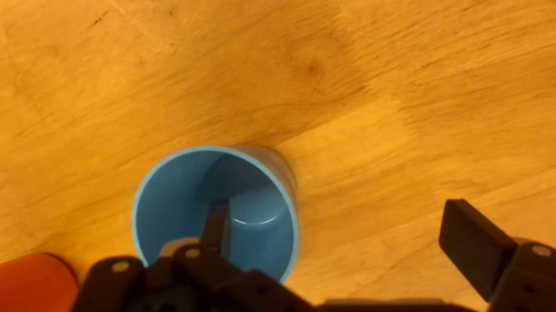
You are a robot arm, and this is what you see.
Which is closer to the camera if you compare the spot at pixel (x=123, y=306) and the spot at pixel (x=530, y=206)? Answer in a sentence. Answer: Looking at the spot at pixel (x=123, y=306) and the spot at pixel (x=530, y=206), what sits nearer the lens is the spot at pixel (x=123, y=306).
How much distance separates the camera from the blue cup seen at (x=256, y=254)? Answer in a sentence. Answer: The picture puts the blue cup seen at (x=256, y=254) at a depth of 230 mm.
Which has the lower depth value, the spot at pixel (x=511, y=264) or the spot at pixel (x=241, y=205)? Answer in a sentence. Answer: Between the spot at pixel (x=511, y=264) and the spot at pixel (x=241, y=205), the one that comes first in depth is the spot at pixel (x=511, y=264).
